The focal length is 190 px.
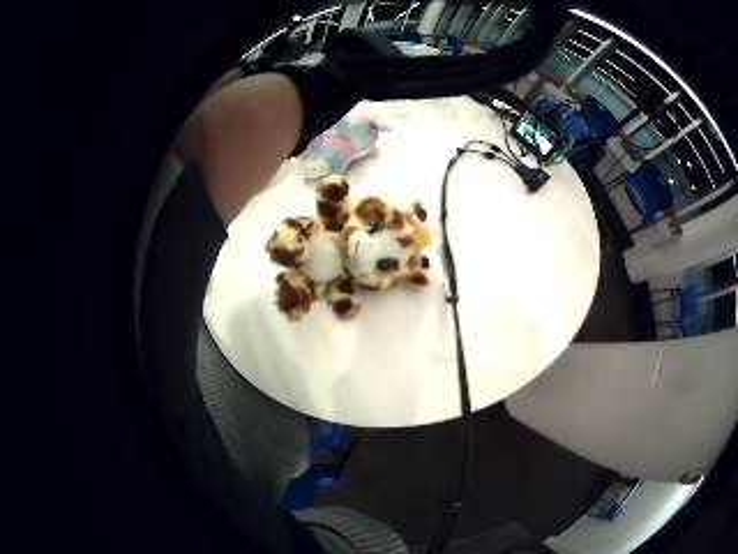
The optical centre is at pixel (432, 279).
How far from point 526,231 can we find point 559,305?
0.441 ft

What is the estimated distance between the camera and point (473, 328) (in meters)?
0.230

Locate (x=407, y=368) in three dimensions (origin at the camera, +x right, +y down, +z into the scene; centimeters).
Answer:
(-2.9, 9.9, 19.5)

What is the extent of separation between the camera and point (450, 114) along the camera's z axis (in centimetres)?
36.9

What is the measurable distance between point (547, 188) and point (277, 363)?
577mm

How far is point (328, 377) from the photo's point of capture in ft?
0.596

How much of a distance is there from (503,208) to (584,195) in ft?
1.076

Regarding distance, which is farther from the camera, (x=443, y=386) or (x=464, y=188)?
(x=464, y=188)

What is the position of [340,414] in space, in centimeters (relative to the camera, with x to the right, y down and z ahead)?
(-11.0, 16.0, 16.9)

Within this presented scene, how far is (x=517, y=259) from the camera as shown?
270 mm

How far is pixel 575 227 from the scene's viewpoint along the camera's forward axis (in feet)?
1.059

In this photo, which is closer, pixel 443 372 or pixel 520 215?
pixel 443 372

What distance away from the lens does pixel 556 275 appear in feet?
0.903

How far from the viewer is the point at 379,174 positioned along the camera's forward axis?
10.56 inches

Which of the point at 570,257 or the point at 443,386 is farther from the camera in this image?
the point at 570,257

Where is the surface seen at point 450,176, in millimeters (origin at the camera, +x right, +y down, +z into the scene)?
(31, -179, 297)

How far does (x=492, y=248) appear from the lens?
0.879 ft

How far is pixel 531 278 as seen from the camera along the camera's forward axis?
26.5 centimetres

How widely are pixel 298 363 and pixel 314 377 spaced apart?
2.7cm

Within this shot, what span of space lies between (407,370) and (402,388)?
0.024 metres
